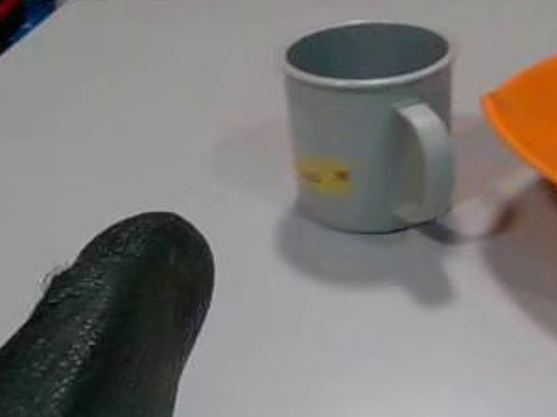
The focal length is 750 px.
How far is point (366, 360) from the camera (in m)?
0.281
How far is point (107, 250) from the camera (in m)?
0.084
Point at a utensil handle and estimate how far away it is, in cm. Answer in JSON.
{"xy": [430, 133], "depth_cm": 28.9}
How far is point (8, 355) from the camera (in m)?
0.067
